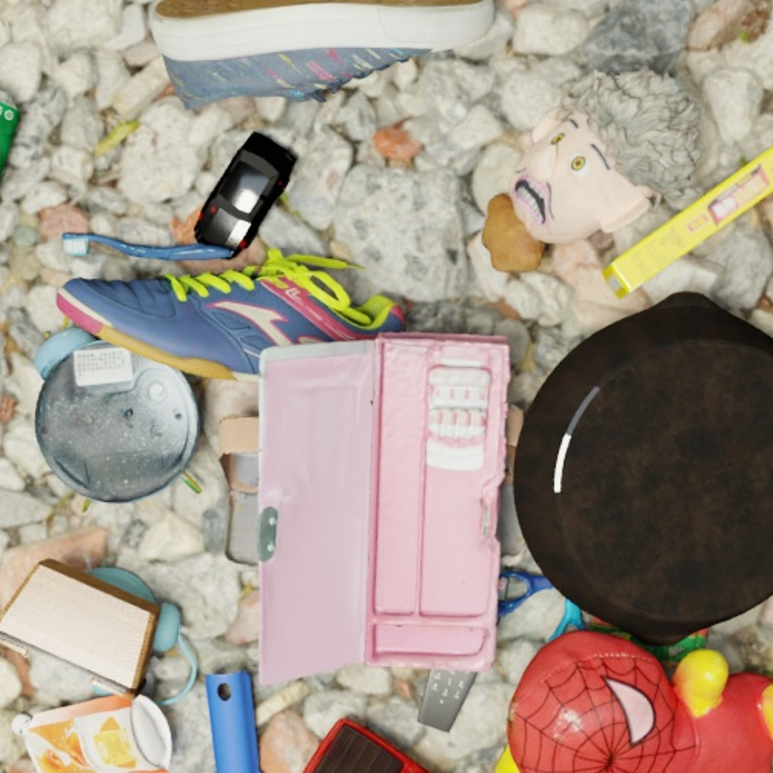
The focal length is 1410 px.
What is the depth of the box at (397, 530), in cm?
94.0
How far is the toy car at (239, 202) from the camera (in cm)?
100.7
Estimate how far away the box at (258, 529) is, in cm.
99.3
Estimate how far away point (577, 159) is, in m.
0.927
